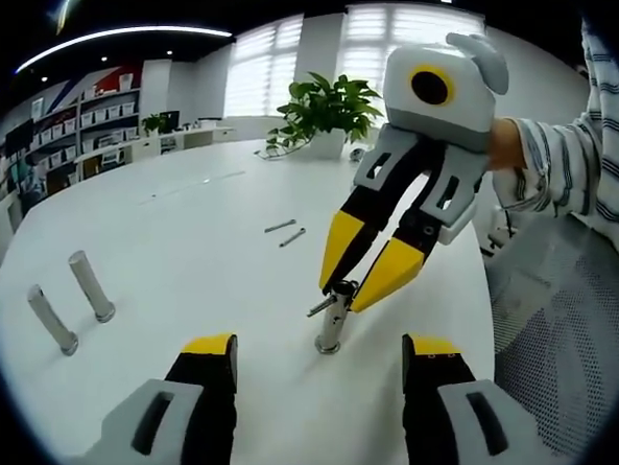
Of the metal pin seen at (332, 324) and the surface at (268, 204), the more distant from the viewpoint is the surface at (268, 204).
The depth of the surface at (144, 292) exceeds that of the surface at (252, 382) by five centimetres.
Depth-wise, of the surface at (389, 419) and the surface at (201, 204), the nearer is the surface at (389, 419).
The photo places the surface at (213, 242) at a depth of twenty-six centimetres.
Going straight from the surface at (389, 419) to the metal pin seen at (332, 324) covers eight centimetres.
From the surface at (403, 120) to the surface at (144, 292) it is twenty-seven centimetres.
